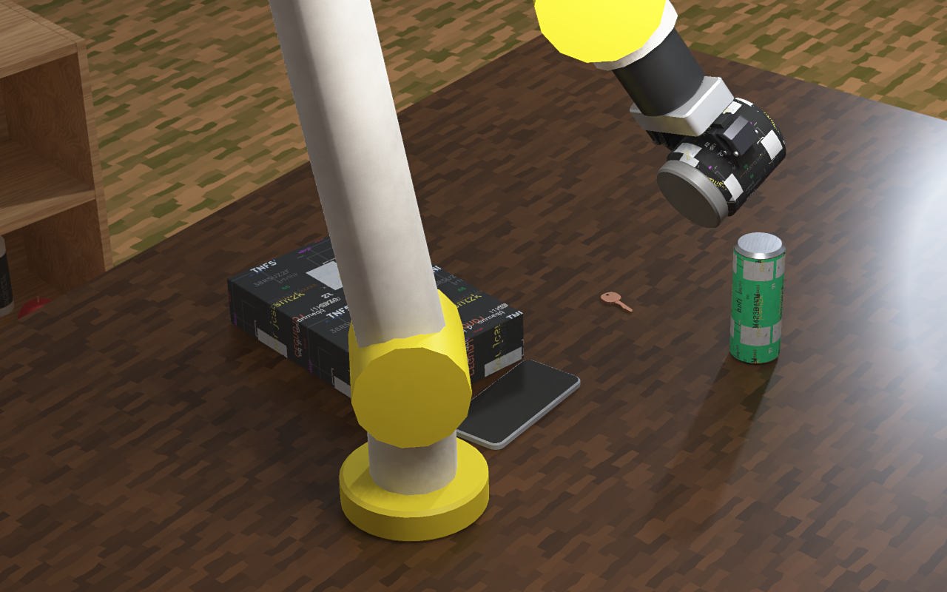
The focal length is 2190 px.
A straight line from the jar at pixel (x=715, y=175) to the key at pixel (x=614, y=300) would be 0.53 meters long.
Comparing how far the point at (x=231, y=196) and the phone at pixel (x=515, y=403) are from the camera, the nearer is the phone at pixel (x=515, y=403).
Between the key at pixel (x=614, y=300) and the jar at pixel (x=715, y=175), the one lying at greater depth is the key.
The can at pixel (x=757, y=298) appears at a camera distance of 2.25 meters.
